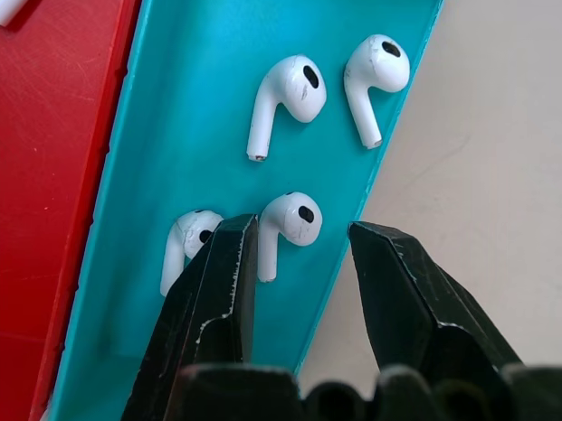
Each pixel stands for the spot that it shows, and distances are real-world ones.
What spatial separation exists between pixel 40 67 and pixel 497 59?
13.9 cm

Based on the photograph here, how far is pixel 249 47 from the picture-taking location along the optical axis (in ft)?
0.332

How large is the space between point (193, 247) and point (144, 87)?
0.045m

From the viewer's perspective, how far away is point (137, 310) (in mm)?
113

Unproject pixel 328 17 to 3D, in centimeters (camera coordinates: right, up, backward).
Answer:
(1.4, 5.6, -10.2)

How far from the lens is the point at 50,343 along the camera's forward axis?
85 mm

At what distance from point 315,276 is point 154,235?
54 millimetres

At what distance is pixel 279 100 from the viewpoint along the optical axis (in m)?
0.103

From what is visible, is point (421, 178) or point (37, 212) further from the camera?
point (421, 178)

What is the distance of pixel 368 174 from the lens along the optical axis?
11.9 cm

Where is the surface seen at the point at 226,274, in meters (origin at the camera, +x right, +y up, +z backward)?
(-0.011, -0.012, -0.069)

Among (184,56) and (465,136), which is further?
(465,136)

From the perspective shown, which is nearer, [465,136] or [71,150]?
[71,150]

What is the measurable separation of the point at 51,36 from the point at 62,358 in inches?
3.23

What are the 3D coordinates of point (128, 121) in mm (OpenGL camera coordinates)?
(-34, 20, -79)

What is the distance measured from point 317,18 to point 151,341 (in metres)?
0.093

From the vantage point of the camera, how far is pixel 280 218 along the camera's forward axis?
11.0 centimetres

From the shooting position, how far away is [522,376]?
55 millimetres

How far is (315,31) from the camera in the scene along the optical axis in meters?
0.102

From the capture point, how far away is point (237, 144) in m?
0.107

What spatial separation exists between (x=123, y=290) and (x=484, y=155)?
0.129 m
